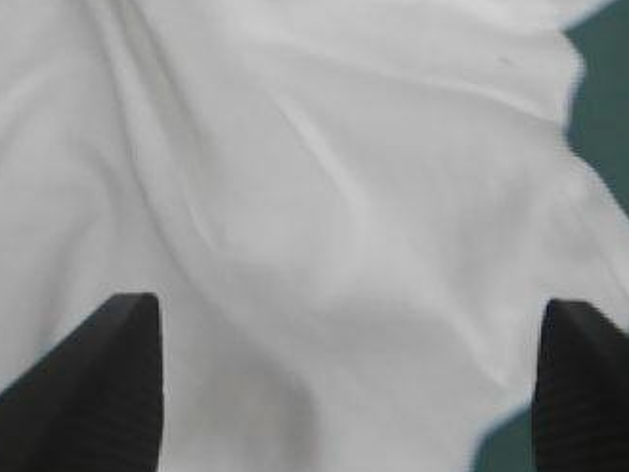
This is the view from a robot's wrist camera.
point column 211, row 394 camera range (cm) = 25.1
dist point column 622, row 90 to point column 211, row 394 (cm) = 13.0
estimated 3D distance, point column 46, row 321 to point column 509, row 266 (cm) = 11.7
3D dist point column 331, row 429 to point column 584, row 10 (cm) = 12.3
